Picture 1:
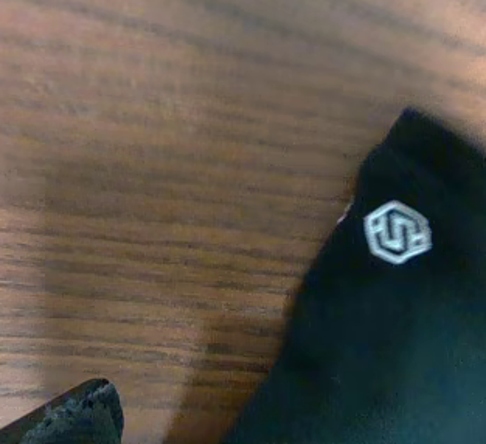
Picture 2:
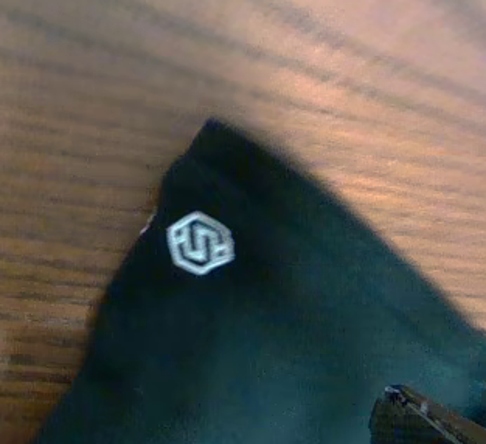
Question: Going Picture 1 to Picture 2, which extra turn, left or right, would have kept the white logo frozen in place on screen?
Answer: Left.

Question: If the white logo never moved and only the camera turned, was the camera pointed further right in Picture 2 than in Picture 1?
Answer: Yes.

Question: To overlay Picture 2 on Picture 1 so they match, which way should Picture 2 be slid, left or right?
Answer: Right.

